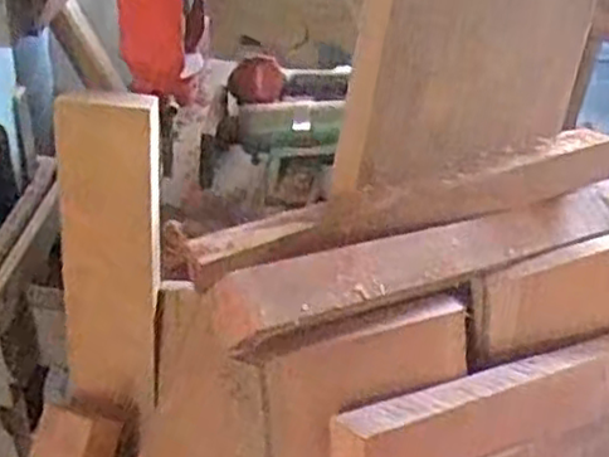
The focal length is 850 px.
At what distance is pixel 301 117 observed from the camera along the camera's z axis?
3.152 feet

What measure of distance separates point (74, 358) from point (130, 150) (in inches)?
8.40

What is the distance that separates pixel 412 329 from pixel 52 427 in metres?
0.343

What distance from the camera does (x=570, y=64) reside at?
2.813 ft

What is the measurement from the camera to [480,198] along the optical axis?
77.2 cm

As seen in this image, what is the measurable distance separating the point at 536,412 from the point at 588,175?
25.5 cm

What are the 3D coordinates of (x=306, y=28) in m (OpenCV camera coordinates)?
(0.006, -0.618, 2.614)

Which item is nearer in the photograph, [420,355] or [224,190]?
[420,355]

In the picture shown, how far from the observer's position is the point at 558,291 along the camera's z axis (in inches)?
30.07

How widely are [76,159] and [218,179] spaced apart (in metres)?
0.300

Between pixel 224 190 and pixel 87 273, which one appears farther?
pixel 224 190

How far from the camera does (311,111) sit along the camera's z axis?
958mm

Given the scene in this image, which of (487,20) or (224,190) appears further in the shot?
(224,190)

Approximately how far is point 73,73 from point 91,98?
2.950 feet

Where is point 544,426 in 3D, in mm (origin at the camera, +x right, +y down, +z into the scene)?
(196, 161, 693)

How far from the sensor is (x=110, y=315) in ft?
2.609

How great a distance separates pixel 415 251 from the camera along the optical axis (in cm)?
69.9

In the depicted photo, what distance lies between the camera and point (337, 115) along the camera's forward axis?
0.957 meters

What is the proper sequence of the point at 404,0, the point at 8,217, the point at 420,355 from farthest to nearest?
the point at 8,217 > the point at 404,0 > the point at 420,355

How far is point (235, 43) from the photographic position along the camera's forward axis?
2.646 m

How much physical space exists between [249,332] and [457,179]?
0.892 feet

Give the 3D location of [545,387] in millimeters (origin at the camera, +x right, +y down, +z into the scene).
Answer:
(196, 129, 690)

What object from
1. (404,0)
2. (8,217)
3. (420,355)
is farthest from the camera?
(8,217)
